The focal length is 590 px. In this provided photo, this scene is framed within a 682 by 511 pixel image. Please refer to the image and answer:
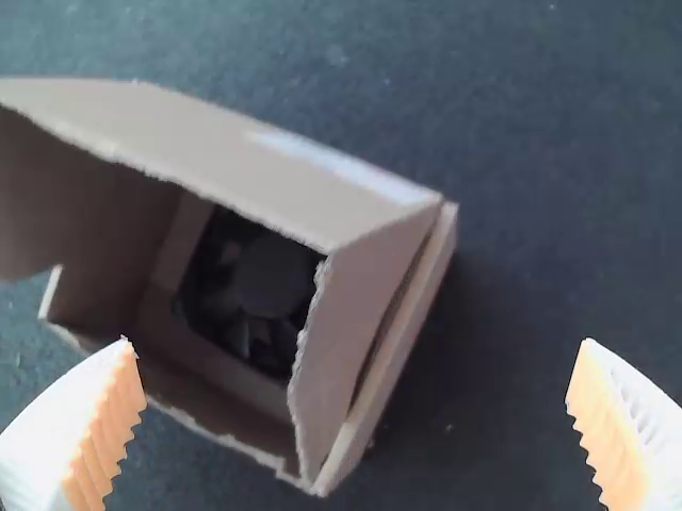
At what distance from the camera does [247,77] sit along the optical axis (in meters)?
0.362

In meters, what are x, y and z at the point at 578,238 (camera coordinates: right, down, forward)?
(0.131, -0.017, 0.314)

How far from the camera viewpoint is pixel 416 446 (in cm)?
31.3

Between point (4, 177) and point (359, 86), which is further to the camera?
point (359, 86)

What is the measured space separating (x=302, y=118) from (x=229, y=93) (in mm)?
55

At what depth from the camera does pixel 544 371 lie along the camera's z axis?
307 mm

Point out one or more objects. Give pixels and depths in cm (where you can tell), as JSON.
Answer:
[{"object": "fan", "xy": [254, 298], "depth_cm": 30.0}, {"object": "box", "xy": [362, 330]}]

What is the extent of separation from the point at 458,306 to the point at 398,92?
13.3 cm

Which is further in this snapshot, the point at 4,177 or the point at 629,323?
the point at 629,323

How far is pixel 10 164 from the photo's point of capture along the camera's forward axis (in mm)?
198

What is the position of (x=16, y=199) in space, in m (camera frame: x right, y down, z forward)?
(-0.141, -0.029, 0.209)

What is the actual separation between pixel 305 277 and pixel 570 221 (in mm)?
153

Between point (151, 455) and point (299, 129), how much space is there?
0.226 meters

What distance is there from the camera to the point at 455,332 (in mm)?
319

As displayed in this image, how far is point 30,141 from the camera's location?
0.205 m

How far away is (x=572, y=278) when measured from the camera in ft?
1.022

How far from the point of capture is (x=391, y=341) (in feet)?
0.812

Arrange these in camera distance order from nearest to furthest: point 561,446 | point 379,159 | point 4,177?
1. point 4,177
2. point 561,446
3. point 379,159
